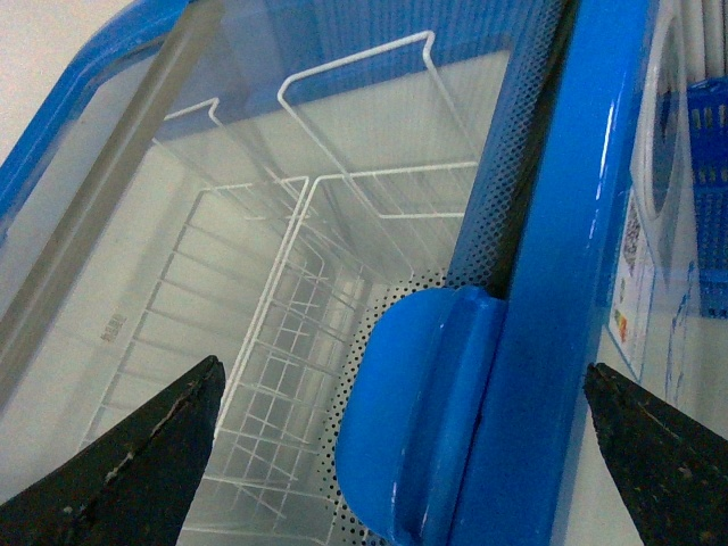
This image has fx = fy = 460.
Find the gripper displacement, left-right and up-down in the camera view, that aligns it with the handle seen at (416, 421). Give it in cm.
right 0.6, down 2.5
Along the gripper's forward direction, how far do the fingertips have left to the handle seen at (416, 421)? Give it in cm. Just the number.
1.0
